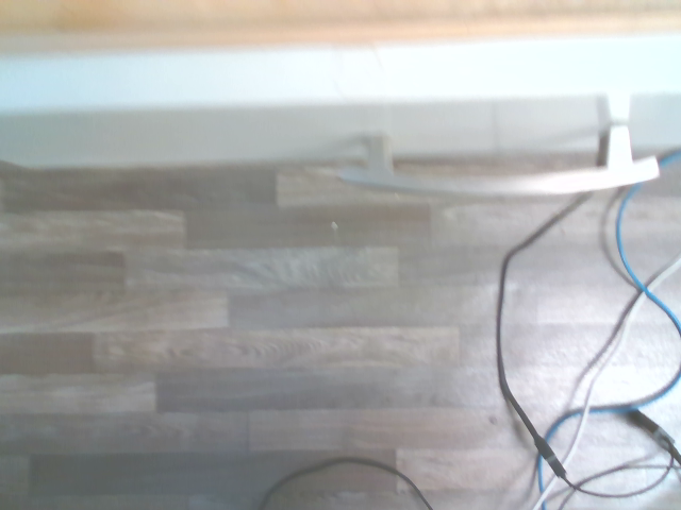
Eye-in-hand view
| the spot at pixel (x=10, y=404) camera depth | 106.7 cm |
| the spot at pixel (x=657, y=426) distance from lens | 103.2 cm |
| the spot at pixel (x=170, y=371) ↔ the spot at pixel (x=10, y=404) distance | 26.9 cm |
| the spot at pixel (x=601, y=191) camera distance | 103.8 cm |
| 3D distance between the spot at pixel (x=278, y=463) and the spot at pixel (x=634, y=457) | 57.1 cm |
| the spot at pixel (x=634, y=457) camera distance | 104.0 cm |
